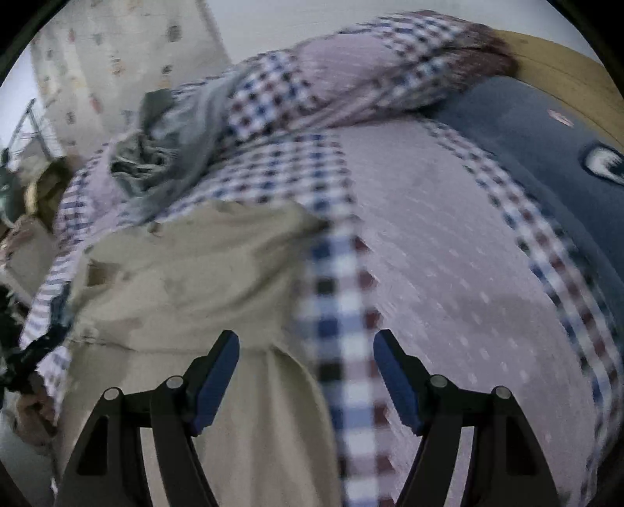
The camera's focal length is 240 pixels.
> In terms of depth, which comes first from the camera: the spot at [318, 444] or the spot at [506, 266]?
the spot at [318, 444]
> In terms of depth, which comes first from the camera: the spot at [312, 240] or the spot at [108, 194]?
the spot at [312, 240]
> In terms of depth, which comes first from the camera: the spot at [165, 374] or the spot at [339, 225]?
the spot at [165, 374]
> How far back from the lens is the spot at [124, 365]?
~24.5 cm
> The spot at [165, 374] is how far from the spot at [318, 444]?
~19.0 cm
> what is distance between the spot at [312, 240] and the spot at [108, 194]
~69.9 cm
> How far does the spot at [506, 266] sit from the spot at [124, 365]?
~52.4 cm
